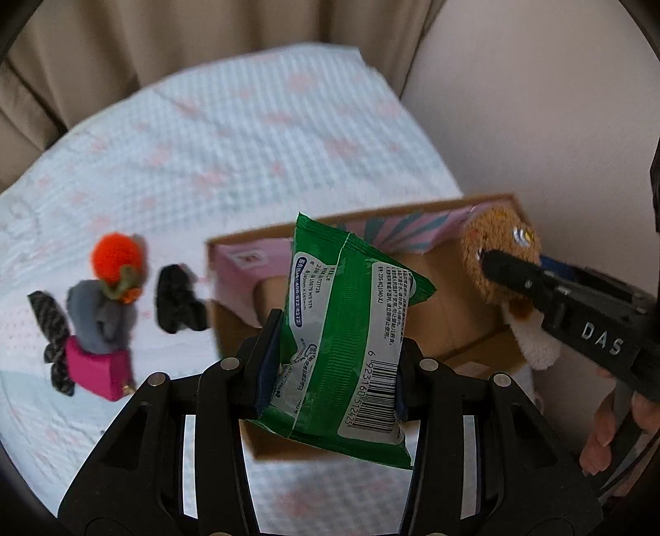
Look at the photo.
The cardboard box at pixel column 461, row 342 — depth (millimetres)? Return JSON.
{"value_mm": 258}
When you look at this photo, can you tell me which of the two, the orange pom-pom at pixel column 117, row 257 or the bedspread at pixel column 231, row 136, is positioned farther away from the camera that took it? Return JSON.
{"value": "bedspread"}
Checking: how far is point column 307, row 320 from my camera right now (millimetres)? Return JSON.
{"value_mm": 96}
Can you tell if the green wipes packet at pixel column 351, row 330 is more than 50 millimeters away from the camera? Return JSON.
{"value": true}
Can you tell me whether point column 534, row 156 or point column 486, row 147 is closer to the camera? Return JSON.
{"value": "point column 534, row 156"}
